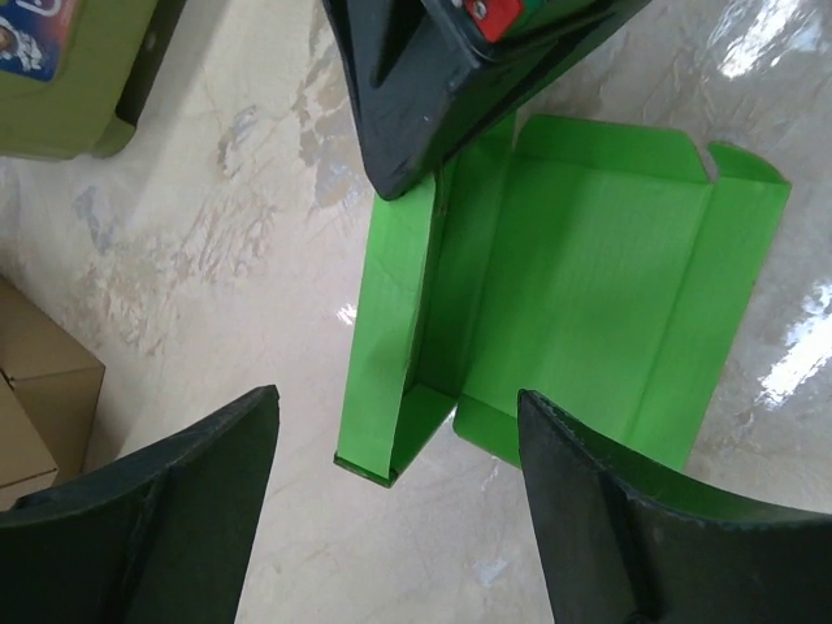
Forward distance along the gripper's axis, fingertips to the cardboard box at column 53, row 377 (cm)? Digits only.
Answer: 12.4
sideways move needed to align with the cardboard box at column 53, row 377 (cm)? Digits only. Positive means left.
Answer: +25.2
